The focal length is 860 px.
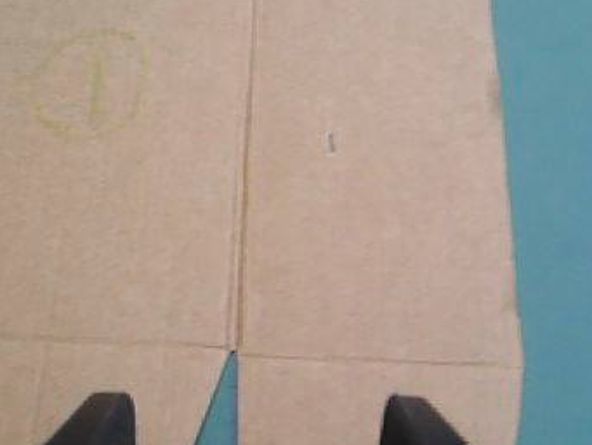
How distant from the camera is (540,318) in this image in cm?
31.0

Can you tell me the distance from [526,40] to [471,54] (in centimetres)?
2.4

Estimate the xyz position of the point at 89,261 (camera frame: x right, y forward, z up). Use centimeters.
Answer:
(-7.8, 31.8, -1.5)

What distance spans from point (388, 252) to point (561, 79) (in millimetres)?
105

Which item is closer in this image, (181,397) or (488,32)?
(181,397)

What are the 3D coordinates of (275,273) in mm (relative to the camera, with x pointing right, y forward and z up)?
(-8, 317, -19)

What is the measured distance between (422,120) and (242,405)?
0.438 feet

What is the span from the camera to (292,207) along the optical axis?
32.8cm

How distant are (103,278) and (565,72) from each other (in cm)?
20.1

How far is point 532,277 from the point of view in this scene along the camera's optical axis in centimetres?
31.7

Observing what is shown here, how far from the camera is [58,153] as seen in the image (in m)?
0.337

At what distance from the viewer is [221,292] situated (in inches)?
12.34

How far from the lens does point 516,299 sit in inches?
12.31

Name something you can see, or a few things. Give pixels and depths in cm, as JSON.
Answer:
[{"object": "box", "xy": [212, 112], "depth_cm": 34.6}]

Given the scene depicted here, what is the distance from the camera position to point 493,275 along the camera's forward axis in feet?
1.038

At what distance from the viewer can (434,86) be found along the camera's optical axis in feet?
1.152
